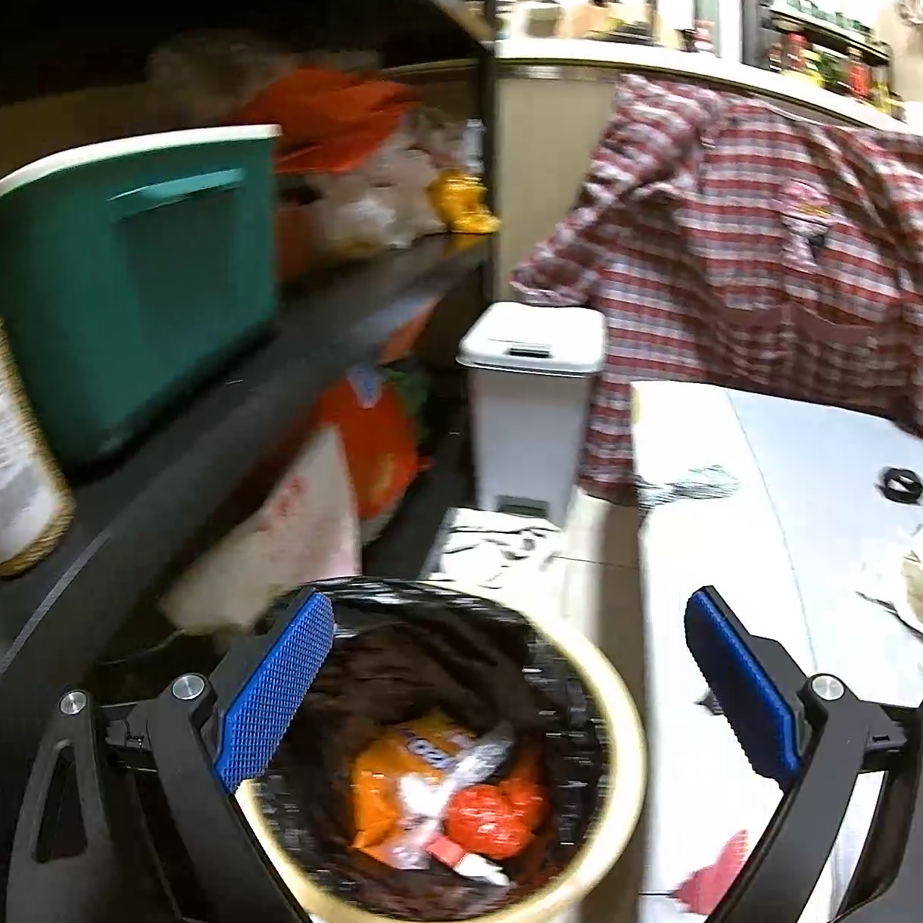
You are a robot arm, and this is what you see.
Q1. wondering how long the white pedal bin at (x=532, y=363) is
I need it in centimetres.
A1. 34.7 cm

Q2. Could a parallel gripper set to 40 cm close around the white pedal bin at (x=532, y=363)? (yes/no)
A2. yes

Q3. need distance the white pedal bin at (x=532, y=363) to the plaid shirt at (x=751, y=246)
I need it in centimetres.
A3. 44.8 cm

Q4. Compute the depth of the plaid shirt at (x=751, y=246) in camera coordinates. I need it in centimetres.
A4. 65.4 cm

